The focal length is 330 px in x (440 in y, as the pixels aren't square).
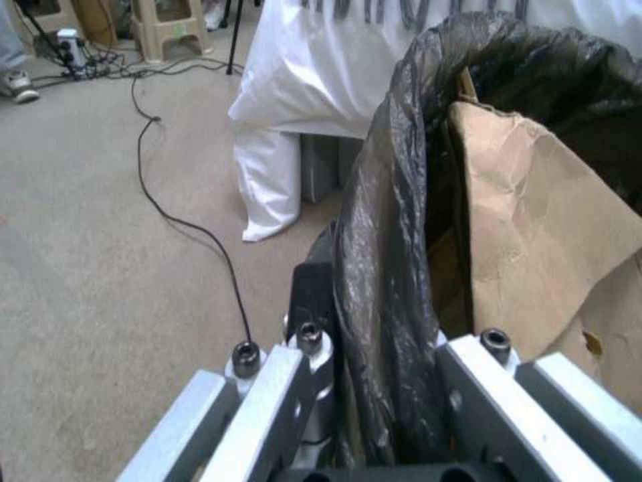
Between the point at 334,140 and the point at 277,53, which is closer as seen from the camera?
the point at 277,53

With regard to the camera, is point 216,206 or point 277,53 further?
point 216,206

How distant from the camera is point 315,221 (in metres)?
0.915

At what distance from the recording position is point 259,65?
0.752m

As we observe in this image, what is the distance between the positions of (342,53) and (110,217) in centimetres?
72.3

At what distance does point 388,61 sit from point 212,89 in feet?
3.863

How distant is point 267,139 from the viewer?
2.670 ft

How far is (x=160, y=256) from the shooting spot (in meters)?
0.817

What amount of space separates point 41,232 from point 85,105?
76.3 centimetres

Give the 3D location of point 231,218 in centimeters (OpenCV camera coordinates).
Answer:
(-25.6, -5.6, 92.6)

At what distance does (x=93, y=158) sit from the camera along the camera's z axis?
112.4 centimetres

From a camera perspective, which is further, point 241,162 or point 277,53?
point 241,162

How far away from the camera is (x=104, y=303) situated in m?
0.716

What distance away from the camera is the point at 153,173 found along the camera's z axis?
1.070 metres

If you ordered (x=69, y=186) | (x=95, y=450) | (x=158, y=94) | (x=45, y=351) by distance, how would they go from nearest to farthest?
1. (x=95, y=450)
2. (x=45, y=351)
3. (x=69, y=186)
4. (x=158, y=94)

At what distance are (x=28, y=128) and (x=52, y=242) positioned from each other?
2.260 feet

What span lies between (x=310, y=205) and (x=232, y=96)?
0.803 metres

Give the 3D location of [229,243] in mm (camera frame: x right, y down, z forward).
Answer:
(-242, -3, 857)

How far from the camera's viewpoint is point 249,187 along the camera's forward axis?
2.813 ft

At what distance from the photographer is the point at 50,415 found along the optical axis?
0.553 metres

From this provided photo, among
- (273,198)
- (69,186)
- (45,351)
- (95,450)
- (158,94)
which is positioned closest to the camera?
(95,450)

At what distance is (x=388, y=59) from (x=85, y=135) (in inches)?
46.97

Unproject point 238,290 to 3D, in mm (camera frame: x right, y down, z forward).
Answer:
(-190, 79, 750)
